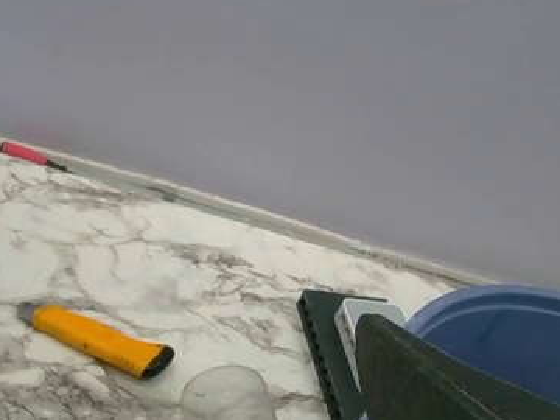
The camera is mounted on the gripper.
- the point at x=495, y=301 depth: 309 mm
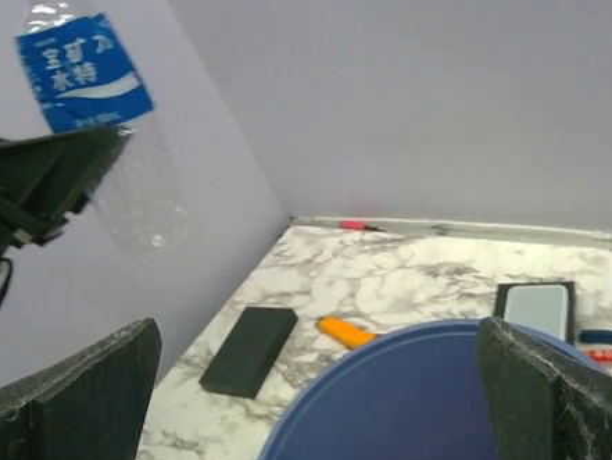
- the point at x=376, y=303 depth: 846 mm
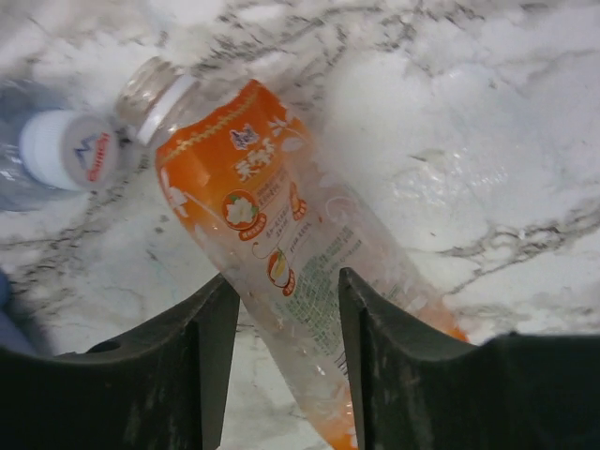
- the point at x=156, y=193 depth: 183 mm
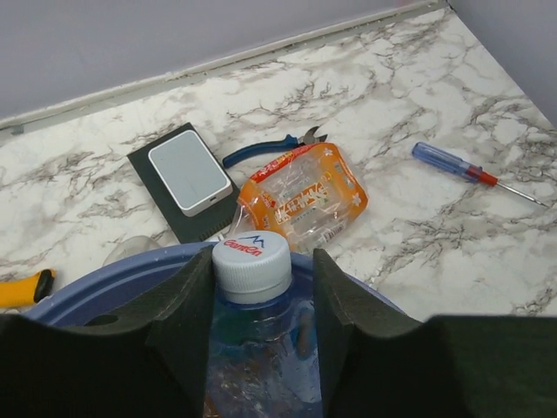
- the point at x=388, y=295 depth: 422 mm
